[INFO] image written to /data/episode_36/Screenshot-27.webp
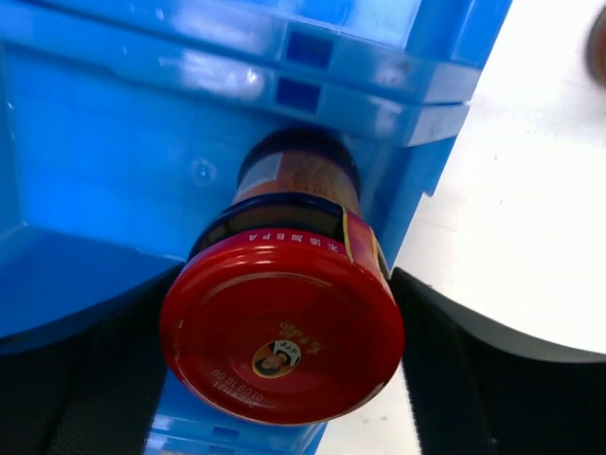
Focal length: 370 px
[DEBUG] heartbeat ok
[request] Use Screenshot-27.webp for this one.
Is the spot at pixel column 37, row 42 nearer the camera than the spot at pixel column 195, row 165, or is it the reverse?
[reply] The spot at pixel column 37, row 42
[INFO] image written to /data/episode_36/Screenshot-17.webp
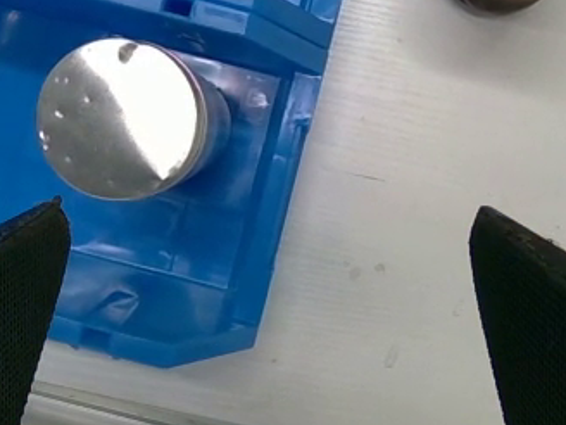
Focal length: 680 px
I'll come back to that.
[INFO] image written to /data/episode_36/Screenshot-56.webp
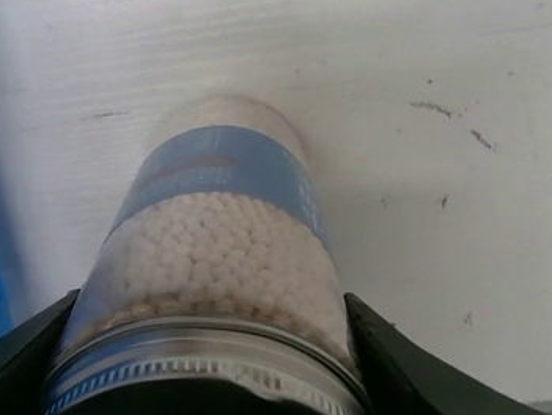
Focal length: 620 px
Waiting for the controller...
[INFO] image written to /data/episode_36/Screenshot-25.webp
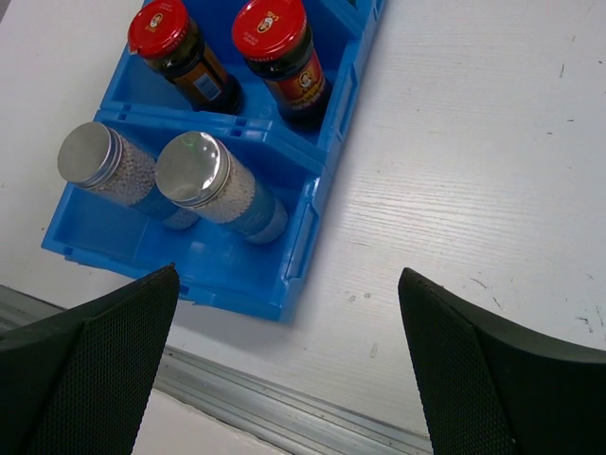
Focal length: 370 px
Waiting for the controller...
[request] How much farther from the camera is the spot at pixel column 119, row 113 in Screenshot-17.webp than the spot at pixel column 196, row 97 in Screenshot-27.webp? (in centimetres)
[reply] 3.4 centimeters
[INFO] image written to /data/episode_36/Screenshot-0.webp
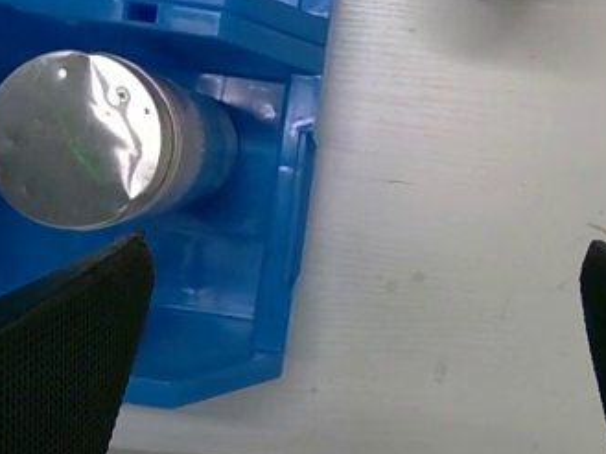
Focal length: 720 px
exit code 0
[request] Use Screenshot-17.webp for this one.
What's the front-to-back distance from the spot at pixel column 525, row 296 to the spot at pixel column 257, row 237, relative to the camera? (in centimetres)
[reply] 22.2 centimeters
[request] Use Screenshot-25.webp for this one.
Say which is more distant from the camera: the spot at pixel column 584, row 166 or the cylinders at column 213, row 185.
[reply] The spot at pixel column 584, row 166
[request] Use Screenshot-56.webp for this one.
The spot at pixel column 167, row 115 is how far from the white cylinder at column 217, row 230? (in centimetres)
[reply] 11.1 centimeters
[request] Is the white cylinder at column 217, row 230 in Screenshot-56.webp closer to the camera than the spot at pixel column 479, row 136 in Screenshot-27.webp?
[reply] Yes
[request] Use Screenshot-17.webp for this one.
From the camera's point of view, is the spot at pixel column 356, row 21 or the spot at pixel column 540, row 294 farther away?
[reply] The spot at pixel column 356, row 21
